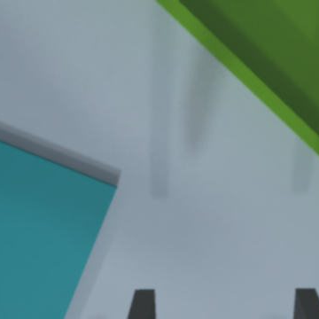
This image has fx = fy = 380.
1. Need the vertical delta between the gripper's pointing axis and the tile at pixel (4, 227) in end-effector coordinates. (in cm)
Target offset 1.9 cm up.
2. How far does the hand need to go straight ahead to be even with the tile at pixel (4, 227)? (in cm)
Close to 2.4 cm.
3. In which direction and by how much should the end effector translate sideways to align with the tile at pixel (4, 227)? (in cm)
From here, 8.4 cm to the left.
